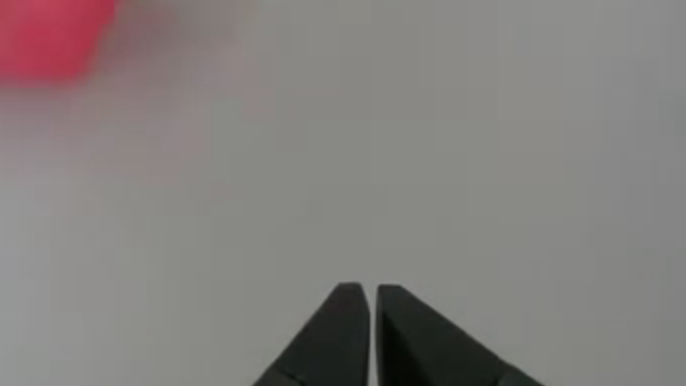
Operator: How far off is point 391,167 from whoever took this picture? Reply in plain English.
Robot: Roughly 32.1 cm.
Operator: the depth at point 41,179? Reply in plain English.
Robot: It's 34.9 cm away.
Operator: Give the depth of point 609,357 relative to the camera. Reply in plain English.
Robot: It's 26.6 cm away.
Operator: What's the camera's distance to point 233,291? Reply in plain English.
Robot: Its depth is about 30.3 cm.
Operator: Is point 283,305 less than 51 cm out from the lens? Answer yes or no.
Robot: yes
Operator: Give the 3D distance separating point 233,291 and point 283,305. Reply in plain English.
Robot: About 2.6 cm, straight-line.
